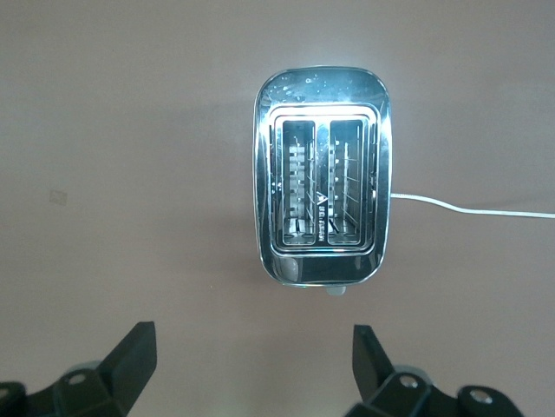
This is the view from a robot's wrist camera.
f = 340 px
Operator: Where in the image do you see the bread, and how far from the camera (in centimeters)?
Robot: This photo doesn't show any bread.
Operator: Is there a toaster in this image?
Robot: yes
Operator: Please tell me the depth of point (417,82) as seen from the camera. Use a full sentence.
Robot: Seen from the camera, point (417,82) lies at a depth of 53.2 cm.
